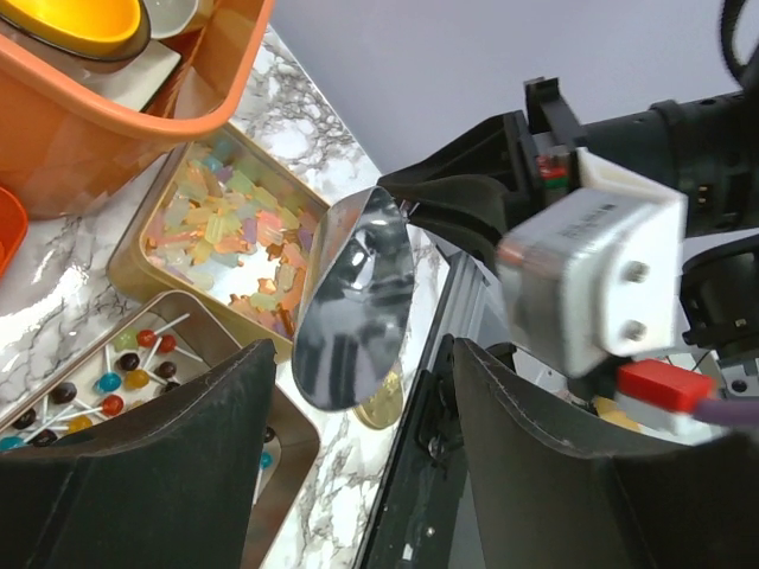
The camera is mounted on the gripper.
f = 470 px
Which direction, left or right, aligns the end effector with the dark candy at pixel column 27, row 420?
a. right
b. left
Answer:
b
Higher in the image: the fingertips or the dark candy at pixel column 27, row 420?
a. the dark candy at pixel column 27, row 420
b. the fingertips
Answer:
b
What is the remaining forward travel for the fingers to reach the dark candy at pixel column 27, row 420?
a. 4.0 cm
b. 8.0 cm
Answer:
a
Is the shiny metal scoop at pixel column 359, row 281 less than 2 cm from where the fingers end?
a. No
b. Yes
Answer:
a
